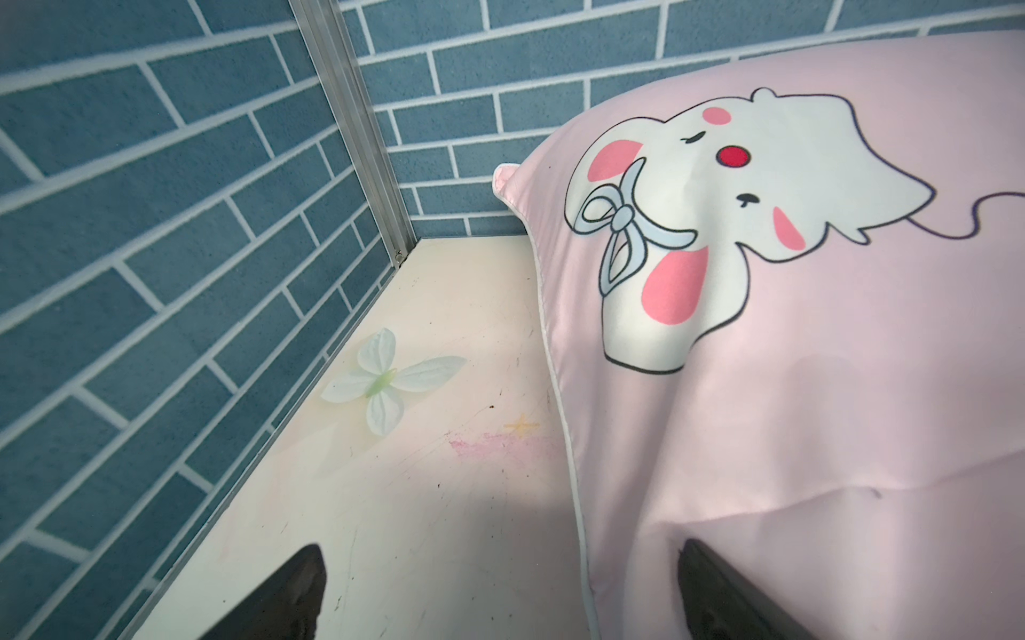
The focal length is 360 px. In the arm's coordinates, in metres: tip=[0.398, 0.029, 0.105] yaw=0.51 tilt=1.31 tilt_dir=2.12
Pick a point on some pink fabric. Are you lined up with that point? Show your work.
Pink fabric: pixel (832, 414)
Spot straight below the gripper: (537, 638)
Offset right in the picture: about 0.084 m
Offset up in the picture: about 0.017 m
Picture right, in the arm's axes = (cos(yaw), sin(yaw)) = (cos(0.51), sin(0.51)) = (0.873, 0.488)
Picture up, in the arm's axes = (-sin(yaw), cos(yaw)) = (-0.488, 0.873)
Move = offset right * picture right + offset up * picture up = 0.084 * (0.873, 0.488) + 0.017 * (-0.488, 0.873) = (0.065, 0.056) m
Goal = tip + move = (0.398, 0.029) + (0.065, 0.056) = (0.463, 0.085) m
Length of the move = sqrt(0.065^2 + 0.056^2) = 0.086 m
Lined up (within 0.02 m)? 0.086 >= 0.02, so no
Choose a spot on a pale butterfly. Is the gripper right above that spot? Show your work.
Pale butterfly: pixel (383, 382)
Spot straight below the gripper: (537, 638)
Offset right in the picture: about -0.122 m
Offset up in the picture: about 0.168 m
Picture right, in the arm's axes = (cos(yaw), sin(yaw)) = (cos(0.51), sin(0.51)) = (0.873, 0.488)
Picture up, in the arm's axes = (-sin(yaw), cos(yaw)) = (-0.488, 0.873)
Move = offset right * picture right + offset up * picture up = -0.122 * (0.873, 0.488) + 0.168 * (-0.488, 0.873) = (-0.188, 0.087) m
Goal = tip + move = (0.398, 0.029) + (-0.188, 0.087) = (0.210, 0.116) m
Length of the move = sqrt((-0.188)^2 + 0.087^2) = 0.207 m
Lined up (within 0.02 m)? 0.207 >= 0.02, so no
